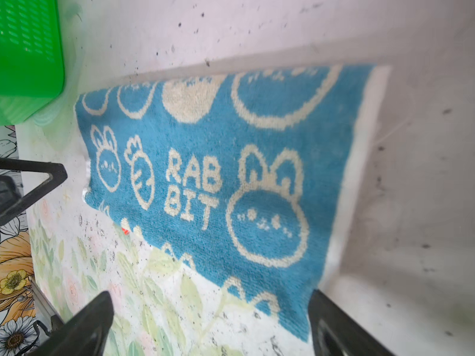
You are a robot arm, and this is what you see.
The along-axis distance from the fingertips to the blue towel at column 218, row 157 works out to 6.0 centimeters.
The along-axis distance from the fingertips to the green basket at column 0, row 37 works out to 21.1 centimeters.
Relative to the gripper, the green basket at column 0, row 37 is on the left.
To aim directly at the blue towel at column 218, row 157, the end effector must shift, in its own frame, up.
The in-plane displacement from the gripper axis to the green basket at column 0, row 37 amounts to 23.0 centimeters left and 12.8 centimeters up.
